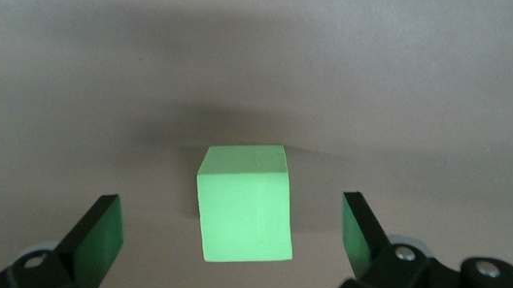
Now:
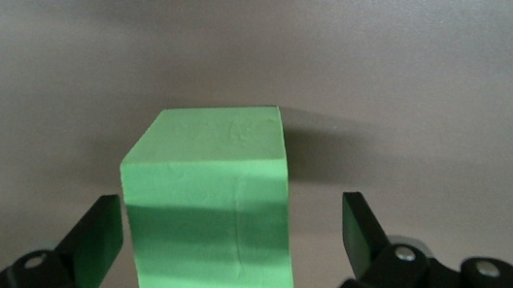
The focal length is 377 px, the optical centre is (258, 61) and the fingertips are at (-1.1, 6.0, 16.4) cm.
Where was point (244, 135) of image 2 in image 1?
[263, 160]
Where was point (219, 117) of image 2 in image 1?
[246, 151]
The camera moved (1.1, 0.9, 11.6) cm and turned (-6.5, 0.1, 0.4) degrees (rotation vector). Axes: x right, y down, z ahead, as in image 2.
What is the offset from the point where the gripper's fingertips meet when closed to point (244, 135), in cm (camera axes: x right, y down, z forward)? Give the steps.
Same point in image 1: (263, 160)
Lens distortion: small
Corrected for the turn = (263, 160) rotated by (6.5, -0.1, -0.4) degrees = (263, 115)
Disparity in y = 115 − 135 = -20 px
Pixels from centre = 115 − 61 = 54 px
Depth = (focal length × move down − pixels from centre × move ahead) ÷ disparity = (377 × 0.9 − 54 × 11.6) ÷ (-20) = (339.3 − 626.4) ÷ (-20) = -287.1 ÷ (-20) = 14.4 cm
Right of the camera = (x − centre x) × depth ÷ focal length = (244 − 258) × 14.4 ÷ 377 = -0.5 cm
Down from the camera = (y − centre y) × depth ÷ focal length = (135 − 61) × 14.4 ÷ 377 = 2.8 cm
Offset = (right, down, depth) − fingertips = (-0.5, 2.8, 14.4) − (-1.1, 6.0, 16.4) = (0.6, -3.2, -2.0) cm
Between the fingers? no
